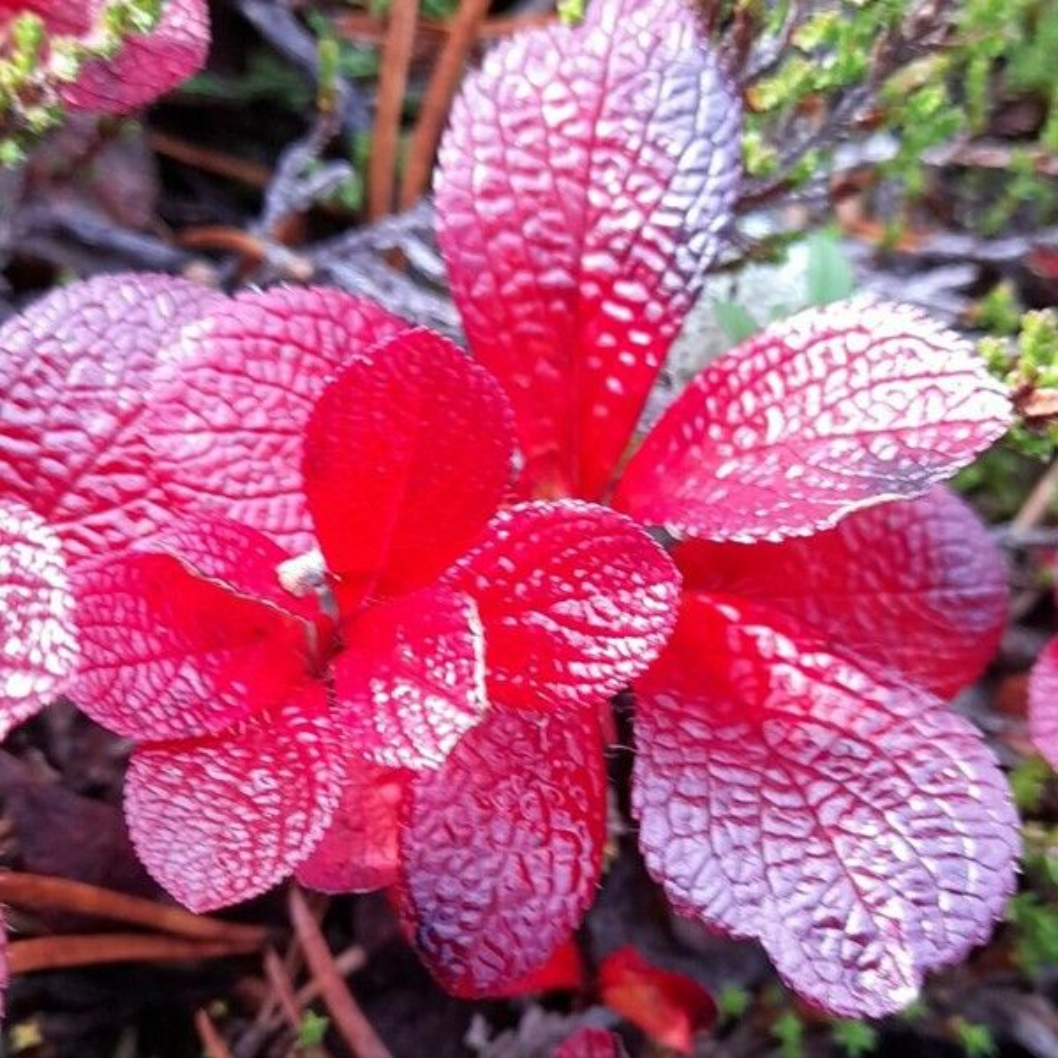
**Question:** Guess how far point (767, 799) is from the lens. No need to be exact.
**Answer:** 18 cm.

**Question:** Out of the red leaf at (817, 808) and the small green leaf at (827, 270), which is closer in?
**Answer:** The red leaf.

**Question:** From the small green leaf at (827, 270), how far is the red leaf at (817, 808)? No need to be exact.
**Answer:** 6 cm.

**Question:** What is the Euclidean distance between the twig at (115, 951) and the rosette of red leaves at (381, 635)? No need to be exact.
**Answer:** 5 cm.

